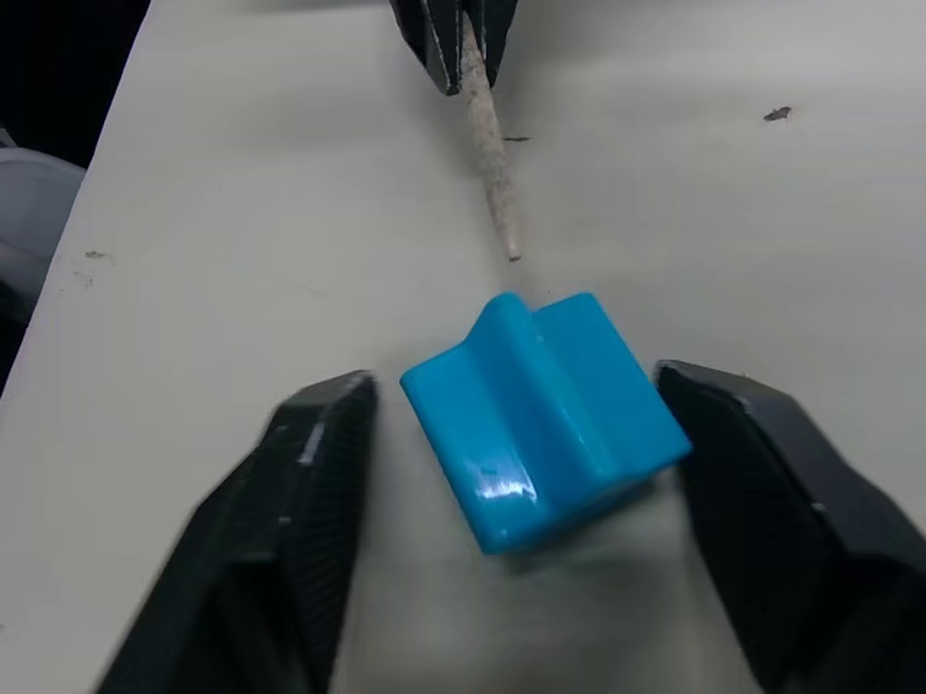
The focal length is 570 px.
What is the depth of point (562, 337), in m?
0.085
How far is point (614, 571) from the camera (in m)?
0.086
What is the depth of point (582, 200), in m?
0.122
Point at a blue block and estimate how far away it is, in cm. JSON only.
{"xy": [544, 420], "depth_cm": 7.7}
